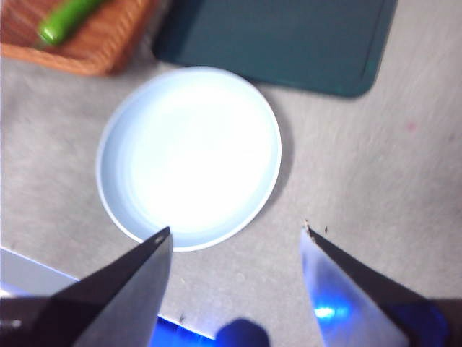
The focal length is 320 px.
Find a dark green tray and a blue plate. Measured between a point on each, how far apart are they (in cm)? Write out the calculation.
Dark green tray: pixel (289, 40), depth ≈ 37.3 cm
Blue plate: pixel (189, 155), depth ≈ 36.3 cm
Offset in the image plane ≈ 17.3 cm
Depth offset = 37.3 − 36.3 = 1.0 cm
Distance = √(offset in the image plane² + depth offset²) = √(17.3² + 1.0²) = 17.3 cm
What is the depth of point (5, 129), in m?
0.427
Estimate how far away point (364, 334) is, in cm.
8.2
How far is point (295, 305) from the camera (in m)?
0.300
